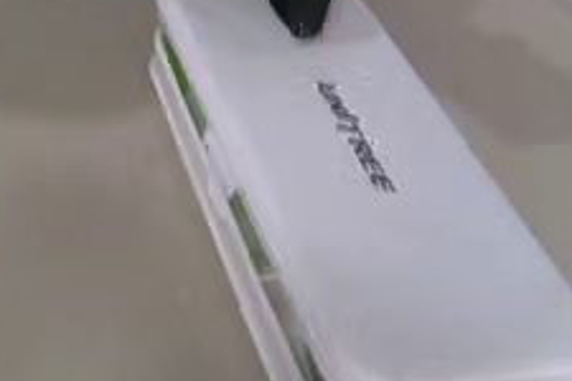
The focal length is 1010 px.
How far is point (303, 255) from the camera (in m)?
0.30
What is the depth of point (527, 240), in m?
0.31
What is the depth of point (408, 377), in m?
0.26
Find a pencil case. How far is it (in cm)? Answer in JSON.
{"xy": [413, 255], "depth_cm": 30.1}
